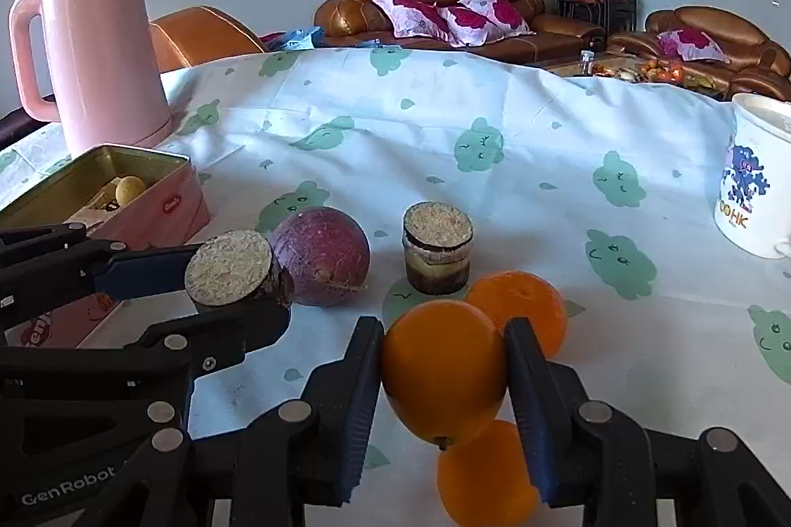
Set the gripper width for the orange at (441, 353): how wide is it?
=> 1.3 in.
What's the z-distance of the purple fruit from the camera?
=> 7.5 in.
The pink kettle — depth?
=> 13.6 in.
Which is farther out, the orange at (441, 353) or the white printed mug?
=> The white printed mug.
